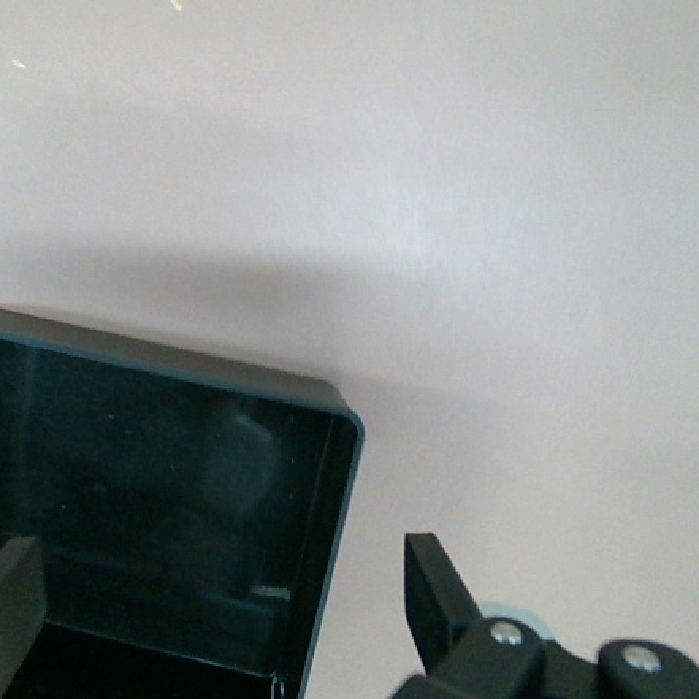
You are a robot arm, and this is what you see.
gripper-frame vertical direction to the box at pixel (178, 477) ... down
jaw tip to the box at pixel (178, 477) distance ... 0.277 meters
